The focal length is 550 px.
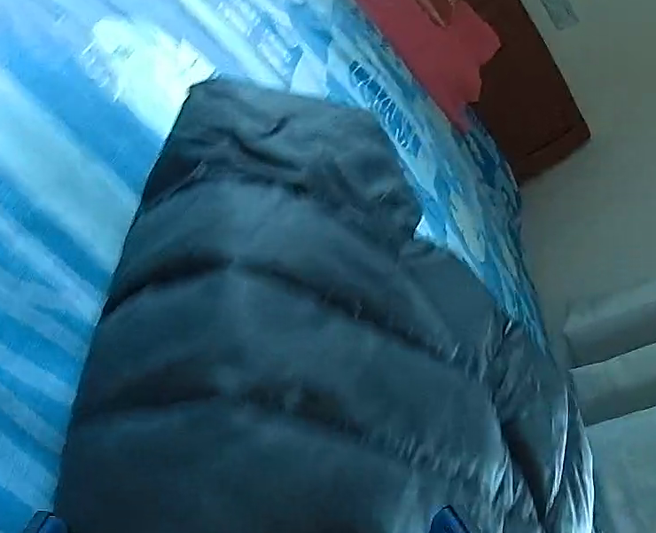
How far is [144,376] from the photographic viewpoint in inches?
4.98

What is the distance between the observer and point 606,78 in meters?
1.606

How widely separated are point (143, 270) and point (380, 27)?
1103mm

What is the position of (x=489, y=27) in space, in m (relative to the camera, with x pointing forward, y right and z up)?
(1.449, 0.487, 0.716)

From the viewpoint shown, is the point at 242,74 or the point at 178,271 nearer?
the point at 178,271

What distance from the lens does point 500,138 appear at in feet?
5.524

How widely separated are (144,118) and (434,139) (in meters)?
0.777

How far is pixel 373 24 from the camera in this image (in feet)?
3.542

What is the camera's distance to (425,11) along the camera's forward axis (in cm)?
117.3

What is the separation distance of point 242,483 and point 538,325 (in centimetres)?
110.0

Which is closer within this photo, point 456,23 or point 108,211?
point 108,211

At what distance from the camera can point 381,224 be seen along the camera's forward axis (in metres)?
0.193

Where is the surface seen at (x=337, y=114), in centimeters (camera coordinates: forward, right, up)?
(22.8, 0.5, 6.5)

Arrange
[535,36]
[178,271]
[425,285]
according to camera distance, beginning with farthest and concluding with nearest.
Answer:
[535,36]
[425,285]
[178,271]

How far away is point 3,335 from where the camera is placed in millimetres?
141

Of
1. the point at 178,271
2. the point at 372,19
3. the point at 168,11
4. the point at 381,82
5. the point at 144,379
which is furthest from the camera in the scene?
the point at 372,19

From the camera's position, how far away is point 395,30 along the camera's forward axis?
3.704ft

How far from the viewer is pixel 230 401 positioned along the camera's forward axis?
4.77 inches

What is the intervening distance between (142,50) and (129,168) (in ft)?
0.331

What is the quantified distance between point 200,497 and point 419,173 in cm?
65.4

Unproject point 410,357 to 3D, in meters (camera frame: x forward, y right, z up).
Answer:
(0.158, 0.024, -0.026)

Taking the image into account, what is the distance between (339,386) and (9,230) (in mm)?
119

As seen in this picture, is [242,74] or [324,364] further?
[242,74]
